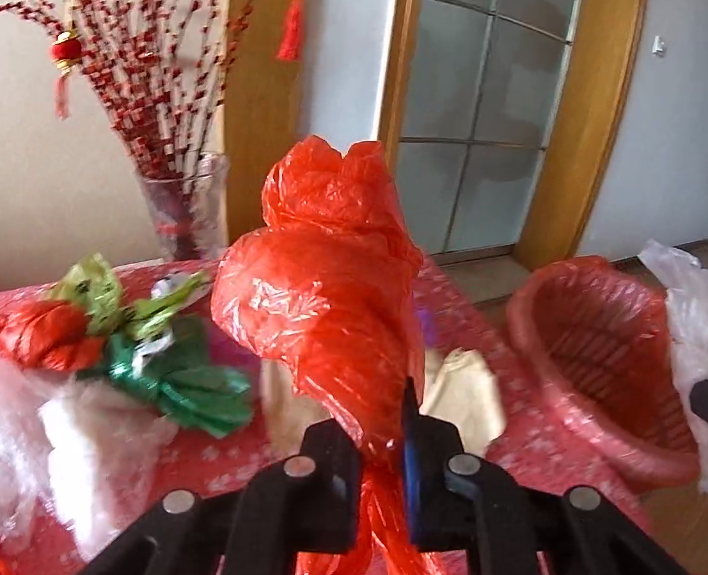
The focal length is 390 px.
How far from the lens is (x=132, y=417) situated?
0.626ft

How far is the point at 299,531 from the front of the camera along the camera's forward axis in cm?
6.6

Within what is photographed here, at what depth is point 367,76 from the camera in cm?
80.6

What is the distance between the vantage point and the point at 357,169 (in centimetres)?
15.0

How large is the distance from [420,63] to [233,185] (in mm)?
764

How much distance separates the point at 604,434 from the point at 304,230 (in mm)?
235

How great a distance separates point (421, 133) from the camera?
1293 mm

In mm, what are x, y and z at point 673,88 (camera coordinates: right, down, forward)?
(1474, -958, 1206)

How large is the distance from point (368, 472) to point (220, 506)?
0.043 meters

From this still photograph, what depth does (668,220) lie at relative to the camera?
1.850 metres

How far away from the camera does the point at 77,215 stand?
71.8 centimetres

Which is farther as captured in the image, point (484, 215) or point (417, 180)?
point (484, 215)

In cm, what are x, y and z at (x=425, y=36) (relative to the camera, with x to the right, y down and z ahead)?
(21.9, -81.8, 107.7)

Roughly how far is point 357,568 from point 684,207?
285.1 cm

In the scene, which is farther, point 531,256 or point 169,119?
point 531,256

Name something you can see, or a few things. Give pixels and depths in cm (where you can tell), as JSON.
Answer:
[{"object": "basket", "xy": [601, 362], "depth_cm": 44.3}, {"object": "clear bag", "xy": [703, 325]}, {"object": "crumpled red plastic bag", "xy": [332, 286], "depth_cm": 11.9}, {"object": "red flowered cloth", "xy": [230, 472], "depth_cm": 19.8}]

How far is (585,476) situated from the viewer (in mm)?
202

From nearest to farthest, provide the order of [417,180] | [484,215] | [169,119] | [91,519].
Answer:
[91,519] < [169,119] < [417,180] < [484,215]
